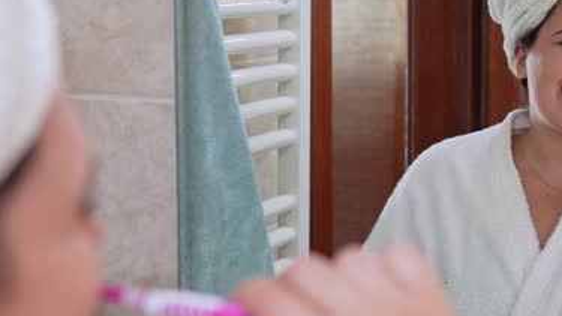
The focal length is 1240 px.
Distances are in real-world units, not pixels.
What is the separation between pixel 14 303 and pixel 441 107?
647 mm

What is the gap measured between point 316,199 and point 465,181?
0.18 m

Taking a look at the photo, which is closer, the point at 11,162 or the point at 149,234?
the point at 11,162

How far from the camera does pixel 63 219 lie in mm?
595

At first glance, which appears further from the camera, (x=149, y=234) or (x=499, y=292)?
(x=149, y=234)

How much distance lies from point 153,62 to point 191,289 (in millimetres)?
249

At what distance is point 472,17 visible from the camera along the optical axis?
112 centimetres

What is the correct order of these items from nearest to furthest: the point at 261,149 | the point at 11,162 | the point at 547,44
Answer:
the point at 11,162
the point at 547,44
the point at 261,149

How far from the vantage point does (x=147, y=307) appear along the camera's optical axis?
26.1 inches

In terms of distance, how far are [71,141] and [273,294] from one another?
0.13 m

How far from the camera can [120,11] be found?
136 cm

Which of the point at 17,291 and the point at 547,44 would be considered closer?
the point at 17,291

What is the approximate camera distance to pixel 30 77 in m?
0.54

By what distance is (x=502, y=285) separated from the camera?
3.70 feet

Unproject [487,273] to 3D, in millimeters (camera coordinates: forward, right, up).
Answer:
(1135, 191, -107)

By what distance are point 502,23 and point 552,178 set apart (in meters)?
0.15

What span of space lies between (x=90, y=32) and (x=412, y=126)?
1.33 ft

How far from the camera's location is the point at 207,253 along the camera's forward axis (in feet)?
4.40

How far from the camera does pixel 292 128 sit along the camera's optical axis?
130 cm

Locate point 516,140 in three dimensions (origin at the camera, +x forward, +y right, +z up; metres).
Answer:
(1.13, 0.22, 0.02)

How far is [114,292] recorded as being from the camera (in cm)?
68

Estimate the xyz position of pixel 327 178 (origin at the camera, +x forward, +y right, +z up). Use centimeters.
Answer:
(126, 5, -2)

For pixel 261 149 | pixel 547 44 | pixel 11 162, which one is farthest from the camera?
pixel 261 149
